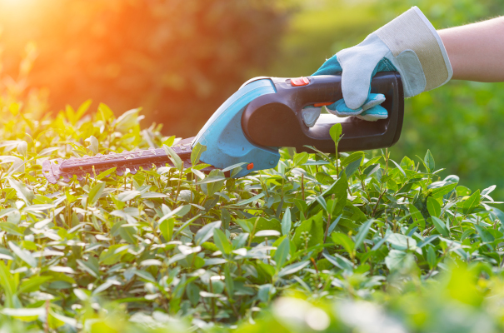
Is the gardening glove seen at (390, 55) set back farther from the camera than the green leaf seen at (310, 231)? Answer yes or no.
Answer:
yes
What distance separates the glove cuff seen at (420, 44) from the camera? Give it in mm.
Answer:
945 mm or so.
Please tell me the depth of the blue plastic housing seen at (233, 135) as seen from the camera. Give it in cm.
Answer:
It's roughly 87.8 cm from the lens.
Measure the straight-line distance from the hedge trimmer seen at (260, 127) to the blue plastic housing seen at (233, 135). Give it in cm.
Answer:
It's about 3.6 cm.
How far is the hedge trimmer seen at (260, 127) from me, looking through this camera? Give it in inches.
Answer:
I'd estimate 34.4 in.
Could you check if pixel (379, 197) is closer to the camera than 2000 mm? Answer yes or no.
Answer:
yes
